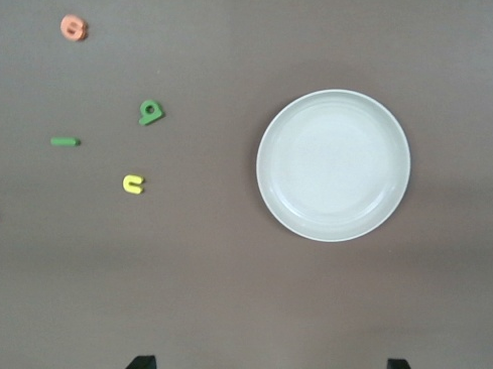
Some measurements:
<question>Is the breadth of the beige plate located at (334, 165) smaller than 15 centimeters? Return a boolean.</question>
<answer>False</answer>
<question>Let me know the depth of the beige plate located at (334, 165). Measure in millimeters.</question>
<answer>519 millimeters.</answer>
